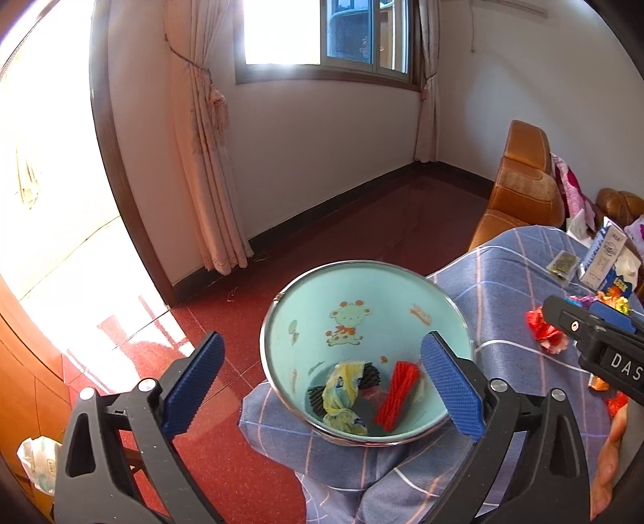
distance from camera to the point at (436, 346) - 0.09 metres.
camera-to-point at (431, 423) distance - 0.16 metres.
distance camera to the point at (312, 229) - 1.51 metres.
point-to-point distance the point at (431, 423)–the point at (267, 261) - 1.18 metres.
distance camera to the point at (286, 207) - 1.32 metres.
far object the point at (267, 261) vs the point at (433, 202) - The point at (433, 202).
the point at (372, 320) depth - 0.37 metres.
